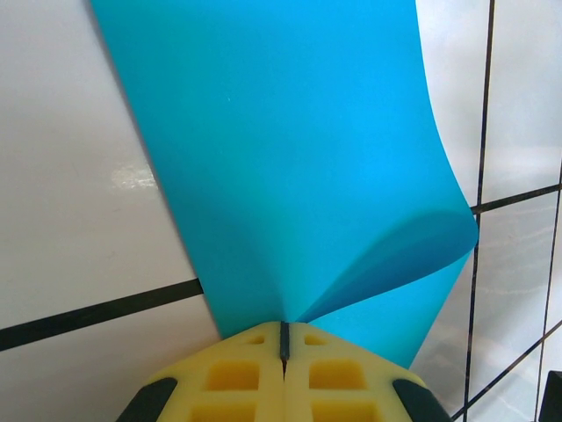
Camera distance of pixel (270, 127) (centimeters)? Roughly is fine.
9 cm
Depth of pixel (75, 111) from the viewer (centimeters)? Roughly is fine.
6 cm
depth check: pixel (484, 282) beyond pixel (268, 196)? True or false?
True
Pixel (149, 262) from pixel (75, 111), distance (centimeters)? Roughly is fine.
3 cm
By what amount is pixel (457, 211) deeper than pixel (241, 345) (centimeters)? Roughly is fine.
6 cm
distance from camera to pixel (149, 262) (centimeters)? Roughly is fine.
7 cm
